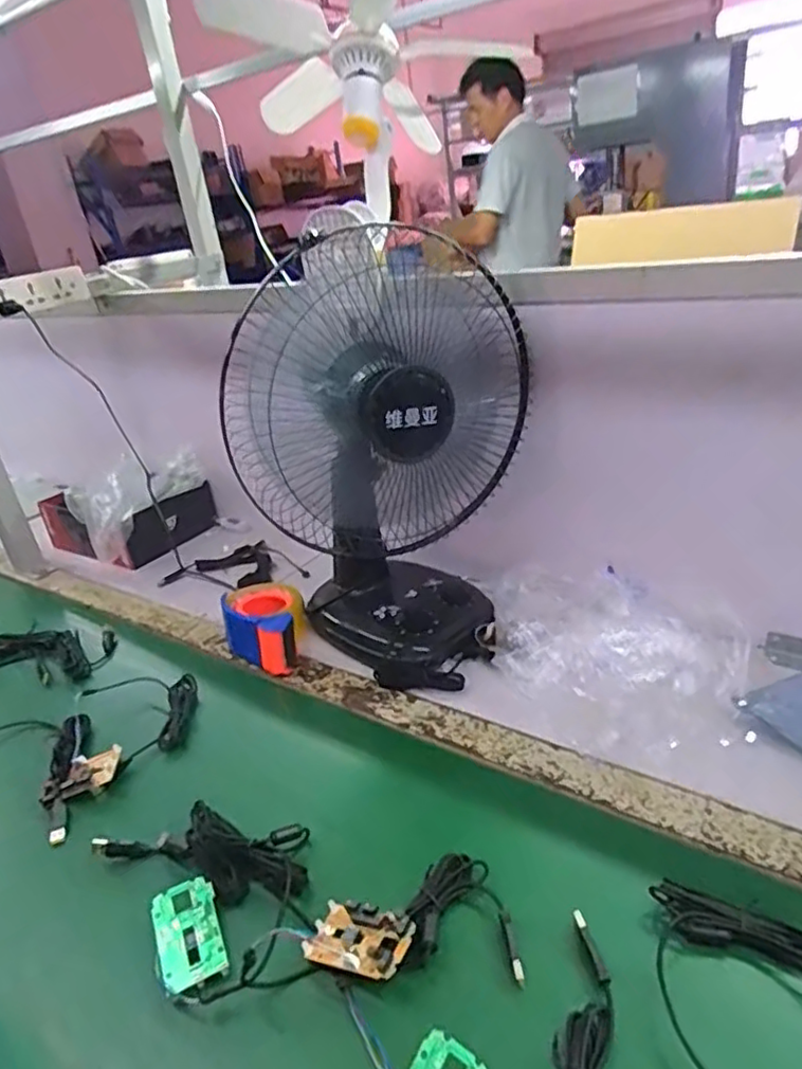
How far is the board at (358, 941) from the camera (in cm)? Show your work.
Endpoints: (315, 925), (409, 949)
Actual span ≈ 6.9 cm
Span in pixels = sqrt((409 - 315)^2 + (949 - 925)^2) = 97 px
Focal length ≈ 660 px
Distance from the camera = focal length * actual span / span in pixels = 660 * 6.9 / 97 = 46.9 cm
